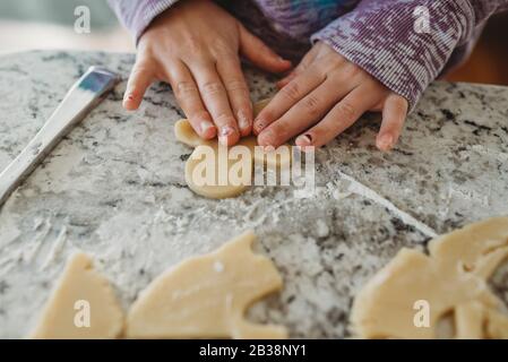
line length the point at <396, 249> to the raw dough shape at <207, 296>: 4.2 inches
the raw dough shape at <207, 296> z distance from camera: 16.1 inches
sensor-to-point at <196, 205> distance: 17.9 inches
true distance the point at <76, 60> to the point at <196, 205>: 6.5 inches
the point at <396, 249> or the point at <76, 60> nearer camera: The point at <396, 249>
